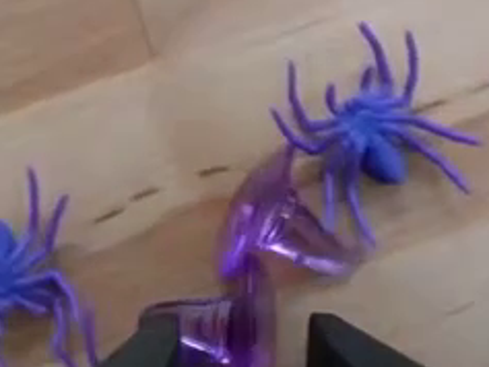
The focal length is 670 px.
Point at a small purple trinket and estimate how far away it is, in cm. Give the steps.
Location: (271, 225)
Endpoints: (221, 271), (311, 212)
Size in the image = √((311 − 221)² + (271 − 212)²) = 108 px
Physical size ≈ 1.8 cm
Depth = focal length × physical size ÷ size in the image = 670 × 1.8 ÷ 108 = 11.2 cm
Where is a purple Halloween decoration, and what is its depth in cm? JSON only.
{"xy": [9, 281], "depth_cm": 11.5}
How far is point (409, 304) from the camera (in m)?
0.112
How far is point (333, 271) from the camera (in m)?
0.113
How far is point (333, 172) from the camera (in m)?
0.112
